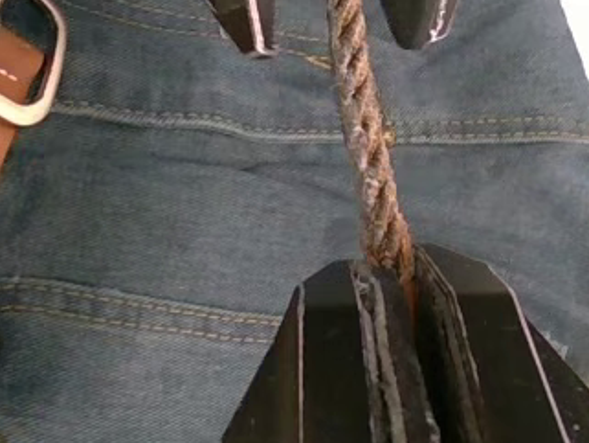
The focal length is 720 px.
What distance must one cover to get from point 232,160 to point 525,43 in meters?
0.127

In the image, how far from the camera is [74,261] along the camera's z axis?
0.204 metres

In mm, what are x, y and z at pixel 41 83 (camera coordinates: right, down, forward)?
(-70, -38, 206)

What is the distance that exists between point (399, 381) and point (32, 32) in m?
0.182

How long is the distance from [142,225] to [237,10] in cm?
13.2

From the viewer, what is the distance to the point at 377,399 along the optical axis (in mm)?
65

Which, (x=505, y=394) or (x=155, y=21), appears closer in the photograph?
(x=505, y=394)

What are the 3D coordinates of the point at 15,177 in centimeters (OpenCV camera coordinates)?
(-7.7, -1.2, 20.5)

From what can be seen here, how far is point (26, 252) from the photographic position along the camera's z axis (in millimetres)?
199

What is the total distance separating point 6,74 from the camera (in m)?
0.199

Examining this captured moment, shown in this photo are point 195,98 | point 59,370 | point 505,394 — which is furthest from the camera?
point 195,98

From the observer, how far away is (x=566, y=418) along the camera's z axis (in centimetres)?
6.2

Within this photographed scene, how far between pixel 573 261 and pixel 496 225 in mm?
33

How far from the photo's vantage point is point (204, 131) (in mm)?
237

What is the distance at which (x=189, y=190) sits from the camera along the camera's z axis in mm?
228

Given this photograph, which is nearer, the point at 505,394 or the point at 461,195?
the point at 505,394

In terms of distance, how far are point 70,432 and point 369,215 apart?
0.437ft

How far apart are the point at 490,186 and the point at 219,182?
101mm

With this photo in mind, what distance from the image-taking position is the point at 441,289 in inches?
3.01

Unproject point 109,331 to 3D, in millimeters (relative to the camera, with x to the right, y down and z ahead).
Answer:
(-52, 31, 205)

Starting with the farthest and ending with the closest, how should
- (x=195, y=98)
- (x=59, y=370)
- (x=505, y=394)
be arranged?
(x=195, y=98) → (x=59, y=370) → (x=505, y=394)

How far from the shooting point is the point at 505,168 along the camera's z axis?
0.872ft

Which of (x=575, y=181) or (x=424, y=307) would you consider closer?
(x=424, y=307)
